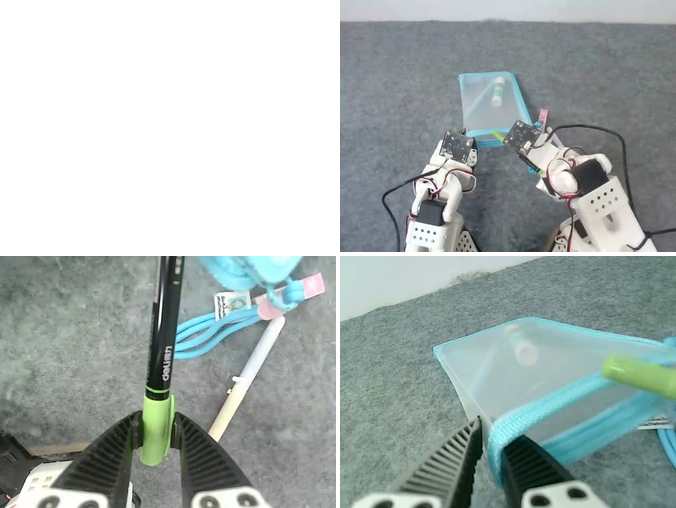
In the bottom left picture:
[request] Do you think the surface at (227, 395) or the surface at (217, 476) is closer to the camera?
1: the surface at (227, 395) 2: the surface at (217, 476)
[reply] 2
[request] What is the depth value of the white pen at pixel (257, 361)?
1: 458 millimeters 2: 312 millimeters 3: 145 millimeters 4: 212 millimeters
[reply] 4
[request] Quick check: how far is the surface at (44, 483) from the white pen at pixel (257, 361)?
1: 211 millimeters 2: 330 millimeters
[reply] 1
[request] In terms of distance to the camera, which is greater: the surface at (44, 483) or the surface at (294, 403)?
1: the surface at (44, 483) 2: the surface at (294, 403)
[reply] 2
